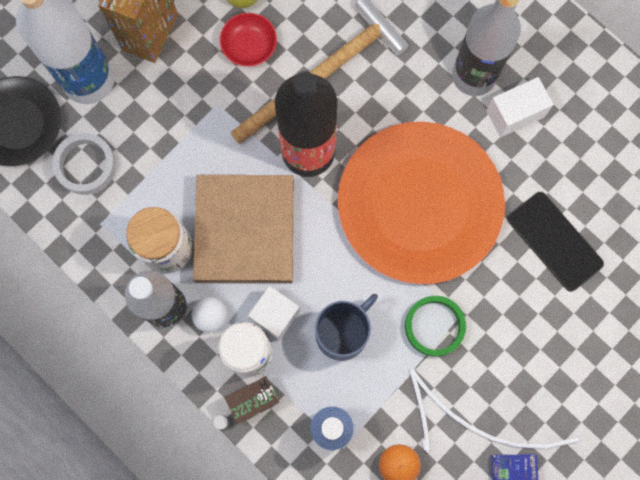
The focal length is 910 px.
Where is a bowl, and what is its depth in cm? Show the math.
Position in the image: (248, 39)
Edge pixels: (220, 40), (276, 40)
Size in pixels = 276 − 220 = 56 px
Real size ≈ 9.4 cm
Depth = focal length × real size / size in pixels = 910 × 9.4 / 56 = 152.8 cm
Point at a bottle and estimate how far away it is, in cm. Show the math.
Position in the image: (155, 299)
Edge pixels: (142, 318), (170, 281)
Size in pixels = √((170 − 142)² + (318 − 281)²) = 46 px
Real size ≈ 6.5 cm
Depth = focal length × real size / size in pixels = 910 × 6.5 / 46 = 128.6 cm
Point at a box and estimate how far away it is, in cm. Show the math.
Position in the image: (252, 400)
Edge pixels: (231, 410), (273, 389)
Size in pixels = √((273 − 231)² + (410 − 389)²) = 47 px
Real size ≈ 7.0 cm
Depth = focal length × real size / size in pixels = 910 × 7.0 / 47 = 135.5 cm
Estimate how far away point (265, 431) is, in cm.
140.7
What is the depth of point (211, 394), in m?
1.418
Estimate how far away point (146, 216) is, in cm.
134.2
